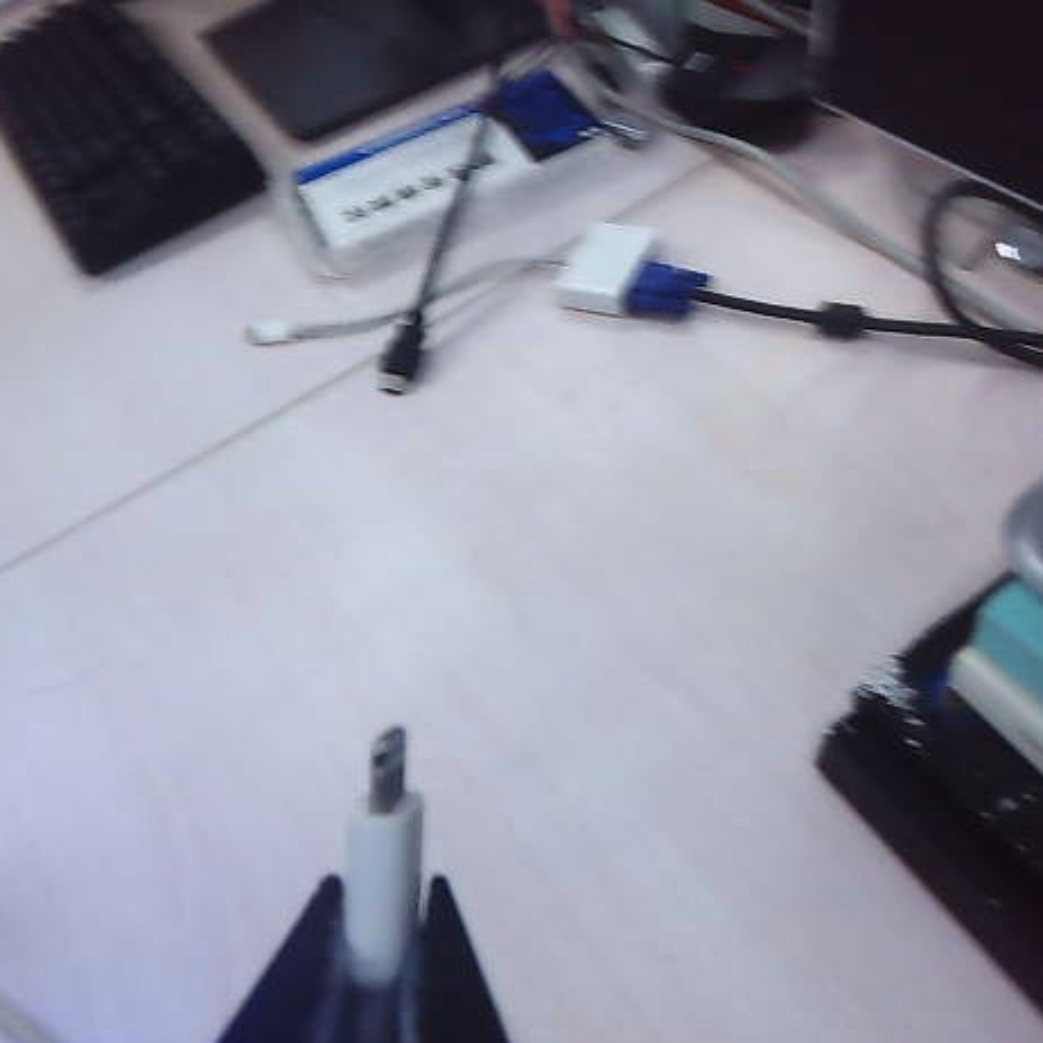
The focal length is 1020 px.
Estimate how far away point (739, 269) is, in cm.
56.2
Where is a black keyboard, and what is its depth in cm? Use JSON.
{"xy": [129, 161], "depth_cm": 69.9}
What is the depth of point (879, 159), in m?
0.596
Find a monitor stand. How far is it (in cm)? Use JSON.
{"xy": [360, 37], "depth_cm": 79.7}
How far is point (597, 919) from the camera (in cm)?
36.4
